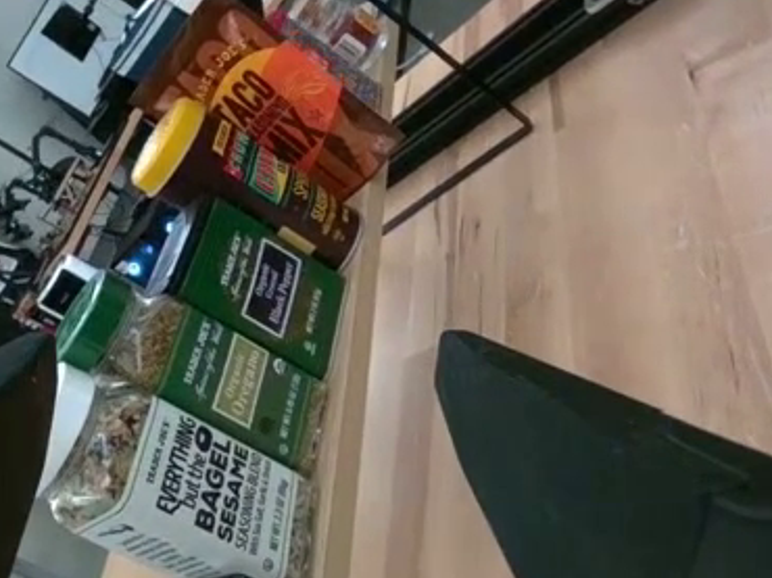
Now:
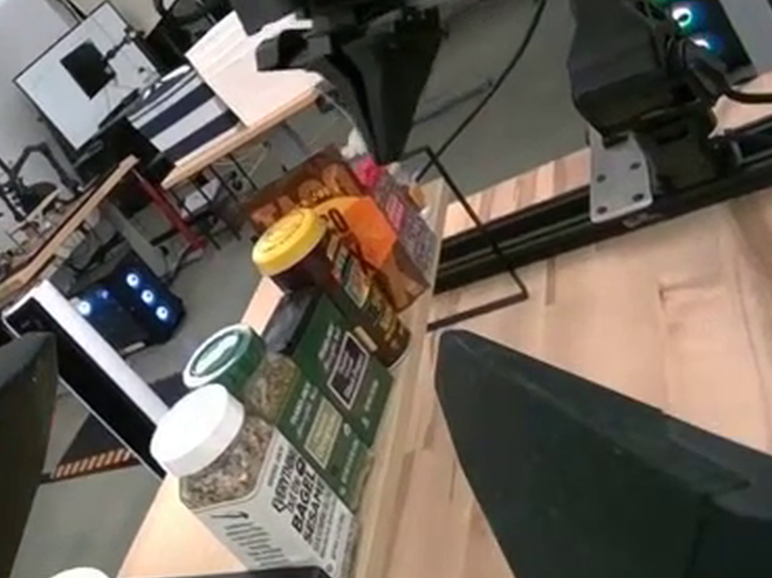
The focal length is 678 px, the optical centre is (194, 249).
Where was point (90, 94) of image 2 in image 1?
[81, 57]
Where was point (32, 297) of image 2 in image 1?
[65, 273]
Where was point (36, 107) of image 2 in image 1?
[37, 86]
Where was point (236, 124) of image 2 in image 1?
hidden
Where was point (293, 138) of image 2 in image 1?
hidden
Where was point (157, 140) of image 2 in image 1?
hidden
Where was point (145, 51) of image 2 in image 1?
out of view
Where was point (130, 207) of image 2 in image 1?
hidden
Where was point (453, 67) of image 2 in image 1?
out of view
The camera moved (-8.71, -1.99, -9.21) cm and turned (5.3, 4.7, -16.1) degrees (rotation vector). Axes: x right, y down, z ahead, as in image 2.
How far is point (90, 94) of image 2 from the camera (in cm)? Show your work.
Same point in image 1: (81, 57)
Lens distortion: small
Corrected for the turn = (81, 57) rotated by (-5.3, -4.7, 16.1) degrees = (76, 89)
Disparity in x = 76 - 90 = -14 px
Pixels from centre = 76 - 194 = -118 px
Depth = (focal length · move right - pixels from centre · move ahead) / disparity = (678 · (-8.71) - (-118) · (-9.21)) / (-14) = (-5905.38 - 1086.78) / (-14) = -6992.16 / (-14) = 499.4 cm
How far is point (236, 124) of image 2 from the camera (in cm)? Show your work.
Same point in image 1: hidden, so can't triangulate
Estimated depth ≈ 252.9 cm
